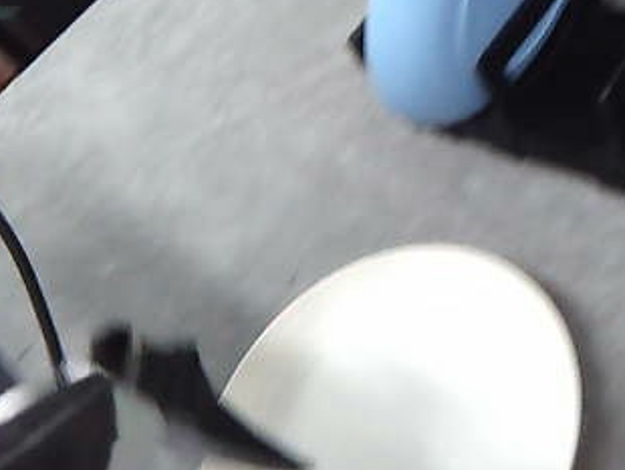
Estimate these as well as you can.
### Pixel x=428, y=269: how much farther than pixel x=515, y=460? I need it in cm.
7.6

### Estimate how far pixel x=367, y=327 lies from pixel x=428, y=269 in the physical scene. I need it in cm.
4.7

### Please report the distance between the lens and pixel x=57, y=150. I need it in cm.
80.7

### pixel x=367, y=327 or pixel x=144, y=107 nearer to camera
pixel x=367, y=327

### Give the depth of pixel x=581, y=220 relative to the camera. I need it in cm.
47.4

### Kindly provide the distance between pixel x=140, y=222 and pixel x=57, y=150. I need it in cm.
16.4

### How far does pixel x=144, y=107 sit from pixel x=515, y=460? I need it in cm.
47.9

